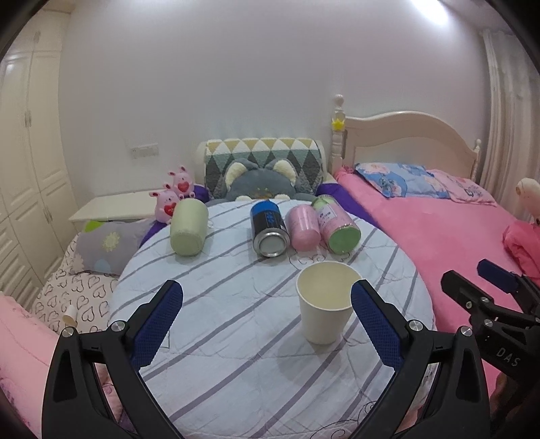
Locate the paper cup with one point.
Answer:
(324,304)

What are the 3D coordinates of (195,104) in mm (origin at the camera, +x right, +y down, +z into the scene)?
(-428, -718, 1080)

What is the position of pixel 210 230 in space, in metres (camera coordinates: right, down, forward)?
(-0.119, 0.018, 0.445)

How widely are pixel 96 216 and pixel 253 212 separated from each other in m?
1.281

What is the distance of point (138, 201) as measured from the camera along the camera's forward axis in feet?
3.968

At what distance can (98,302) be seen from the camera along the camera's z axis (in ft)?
2.253

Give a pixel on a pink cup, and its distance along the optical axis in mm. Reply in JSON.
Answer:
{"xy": [302, 227], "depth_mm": 361}

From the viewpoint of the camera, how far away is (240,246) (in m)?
0.397

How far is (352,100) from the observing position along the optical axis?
3.541 feet

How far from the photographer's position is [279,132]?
1202 mm

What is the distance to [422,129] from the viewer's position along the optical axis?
111.1 centimetres

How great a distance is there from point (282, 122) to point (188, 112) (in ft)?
1.946

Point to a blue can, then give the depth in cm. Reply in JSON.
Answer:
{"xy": [269, 227], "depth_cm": 34.8}

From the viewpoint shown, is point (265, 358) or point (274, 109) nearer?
point (265, 358)

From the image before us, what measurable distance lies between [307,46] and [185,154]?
1046 millimetres

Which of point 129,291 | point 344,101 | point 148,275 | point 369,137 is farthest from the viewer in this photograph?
point 369,137

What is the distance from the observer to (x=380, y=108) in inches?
43.20

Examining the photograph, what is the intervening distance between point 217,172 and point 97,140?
108.0 cm

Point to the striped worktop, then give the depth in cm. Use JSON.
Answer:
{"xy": [216, 337], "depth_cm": 22.4}

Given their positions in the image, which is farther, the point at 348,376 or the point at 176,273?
the point at 176,273

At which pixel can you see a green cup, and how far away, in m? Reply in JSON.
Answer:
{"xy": [188, 230], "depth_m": 0.346}

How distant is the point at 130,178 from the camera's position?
1.301 m
